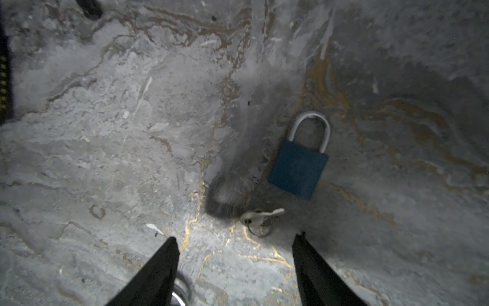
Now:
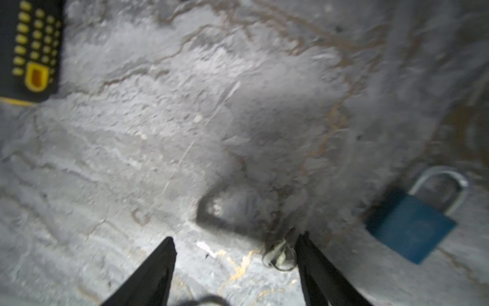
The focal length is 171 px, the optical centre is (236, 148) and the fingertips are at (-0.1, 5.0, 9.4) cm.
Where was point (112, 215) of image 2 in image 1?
[74, 215]
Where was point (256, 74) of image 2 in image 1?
[162, 67]
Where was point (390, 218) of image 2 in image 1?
[277, 164]
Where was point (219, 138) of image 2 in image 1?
[145, 128]
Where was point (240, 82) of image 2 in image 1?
[152, 77]
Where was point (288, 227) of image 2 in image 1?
[214, 193]
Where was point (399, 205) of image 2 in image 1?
[281, 152]
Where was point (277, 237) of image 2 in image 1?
[207, 203]
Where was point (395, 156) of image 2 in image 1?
[279, 112]
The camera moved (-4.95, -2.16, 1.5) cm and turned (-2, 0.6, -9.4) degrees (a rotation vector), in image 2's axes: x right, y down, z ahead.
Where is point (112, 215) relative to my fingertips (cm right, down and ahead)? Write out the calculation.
In image 1: (74, 215)
Lens distortion: small
Without the rotation = (74, 215) rotated by (2, -0.6, 9.4) degrees = (64, 182)
Disparity in x = 64 − 112 = -48 px
Pixels from centre = 64 − 236 = -172 px
Depth = (focal length × move right − pixels from centre × move ahead) ÷ disparity = (171 × (-4.95) − (-172) × 1.5) ÷ (-48) = (-846.45 − (-258)) ÷ (-48) = -588.45 ÷ (-48) = 12.3 cm
Right of the camera ≈ -8.9 cm
Down from the camera ≈ 4.5 cm
Offset = (right, down, depth) − fingertips = (-8.9, 4.5, 12.3) − (-0.1, 5.0, 9.4) = (-8.8, -0.5, 2.9) cm
Would the fingertips close on that exact spot? no
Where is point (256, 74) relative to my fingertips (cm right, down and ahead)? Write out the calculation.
In image 1: (162, 67)
Lens distortion: small
Without the rotation = (162, 67) rotated by (2, -0.6, 9.4) degrees = (174, 48)
Disparity in x = 174 − 256 = -82 px
Pixels from centre = 174 − 236 = -62 px
Depth = (focal length × move right − pixels from centre × move ahead) ÷ disparity = (171 × (-4.95) − (-62) × 1.5) ÷ (-82) = (-846.45 − (-93)) ÷ (-82) = -753.45 ÷ (-82) = 9.2 cm
Right of the camera ≈ 1.1 cm
Down from the camera ≈ -3.8 cm
Offset = (right, down, depth) − fingertips = (1.1, -3.8, 9.2) − (-0.1, 5.0, 9.4) = (1.2, -8.8, -0.2) cm
Would the fingertips close on that exact spot? no
